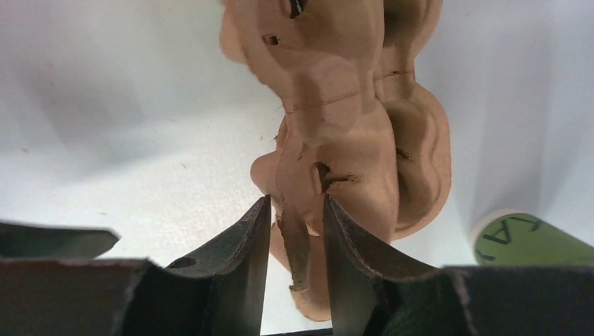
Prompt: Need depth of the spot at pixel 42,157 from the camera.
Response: 0.271 metres or so.

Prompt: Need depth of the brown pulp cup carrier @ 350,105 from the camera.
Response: 0.141 metres or so.

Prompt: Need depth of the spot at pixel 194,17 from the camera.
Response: 0.229 metres or so.

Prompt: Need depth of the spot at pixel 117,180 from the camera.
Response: 0.277 metres or so.

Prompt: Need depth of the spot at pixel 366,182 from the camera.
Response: 0.164 metres or so.

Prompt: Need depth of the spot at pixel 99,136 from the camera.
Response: 0.263 metres or so.

